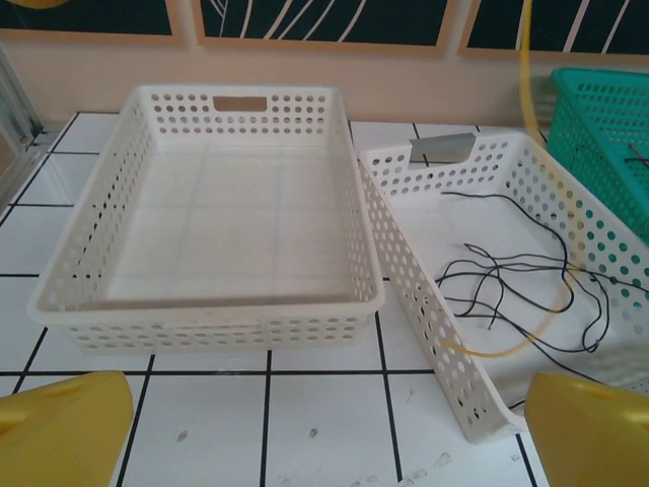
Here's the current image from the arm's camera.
In this picture, the white basket @ (217,233) is left of the gripper or right?
(a) left (b) right

a

Determine the axial distance between the fingertips and the white basket @ (217,233).
(a) 56.2 centimetres (b) 96.2 centimetres (c) 19.2 centimetres (d) 32.8 centimetres

d

